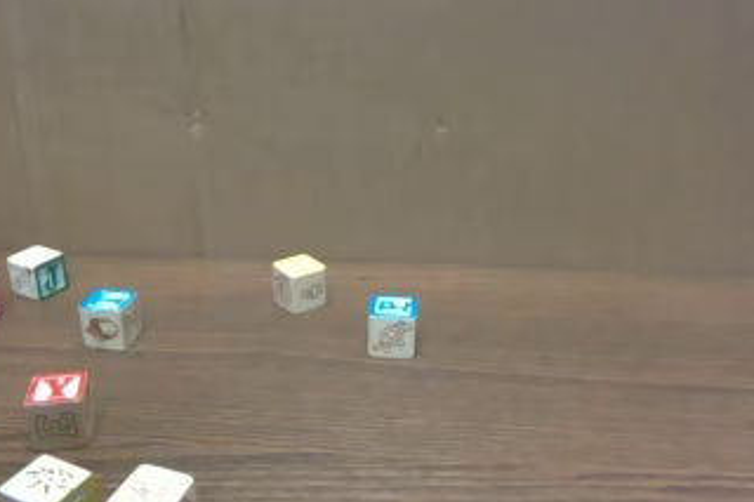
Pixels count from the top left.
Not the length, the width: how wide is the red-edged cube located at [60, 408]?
About 1.3 inches, judging by the image.
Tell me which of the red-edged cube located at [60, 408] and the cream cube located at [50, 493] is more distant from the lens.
That would be the red-edged cube.
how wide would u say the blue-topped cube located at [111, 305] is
Best guess: 1.5 inches.
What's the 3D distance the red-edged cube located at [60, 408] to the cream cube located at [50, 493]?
Approximately 2.9 inches.
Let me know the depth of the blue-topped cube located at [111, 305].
Somewhere near 19.8 inches.
